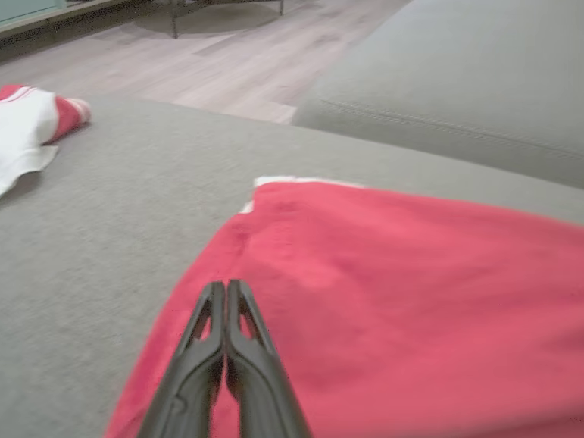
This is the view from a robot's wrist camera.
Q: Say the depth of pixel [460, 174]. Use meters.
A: About 0.297 m
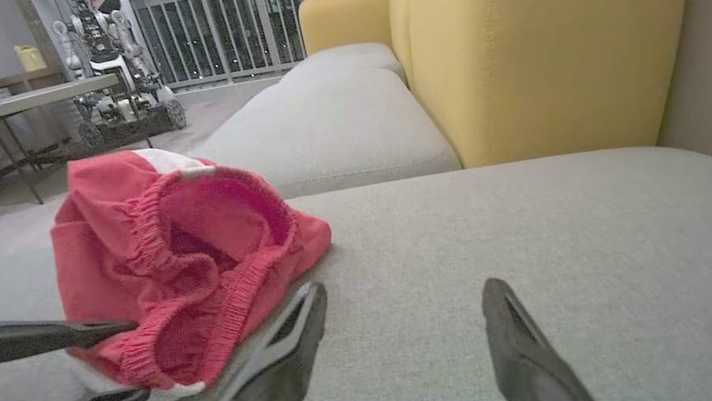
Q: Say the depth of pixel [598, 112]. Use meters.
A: About 0.548 m
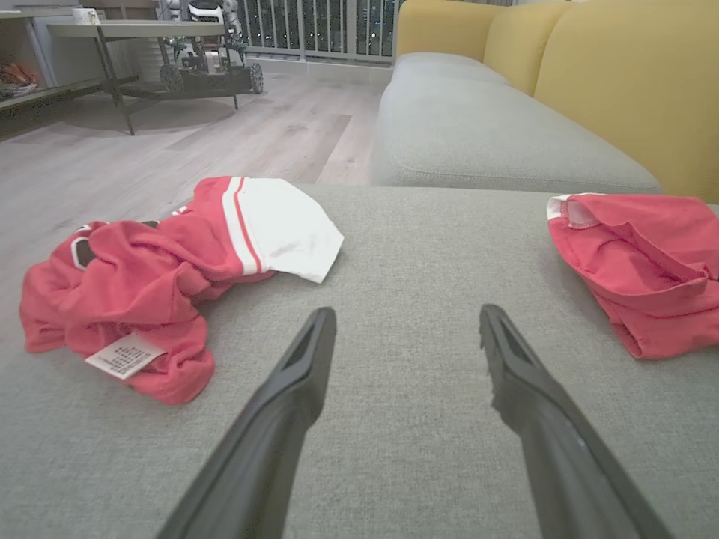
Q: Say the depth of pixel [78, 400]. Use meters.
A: About 0.228 m
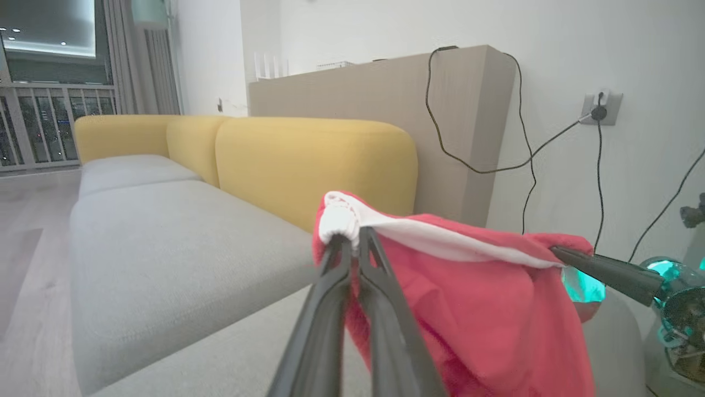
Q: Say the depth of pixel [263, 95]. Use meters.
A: About 1.625 m
